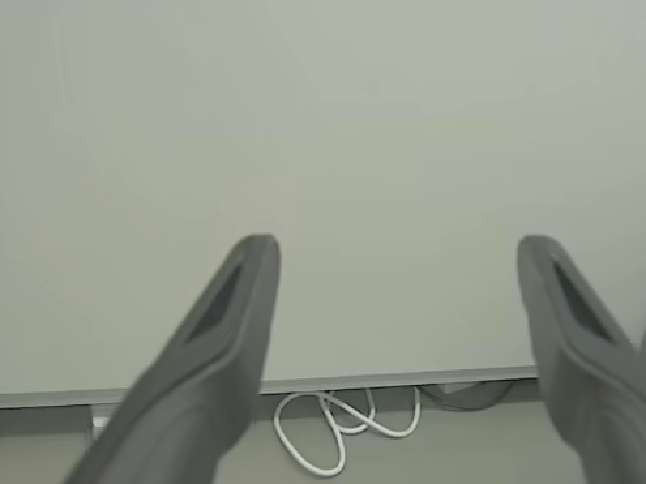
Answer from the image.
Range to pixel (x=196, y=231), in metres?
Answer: Roughly 0.750 metres
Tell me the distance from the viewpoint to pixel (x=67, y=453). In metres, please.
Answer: Roughly 0.844 metres
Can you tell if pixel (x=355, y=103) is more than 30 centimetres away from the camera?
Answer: Yes
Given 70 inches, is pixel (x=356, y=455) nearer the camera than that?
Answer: Yes
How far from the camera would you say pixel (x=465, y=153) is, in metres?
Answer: Roughly 0.729 metres
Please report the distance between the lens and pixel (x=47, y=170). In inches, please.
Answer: Roughly 27.9 inches
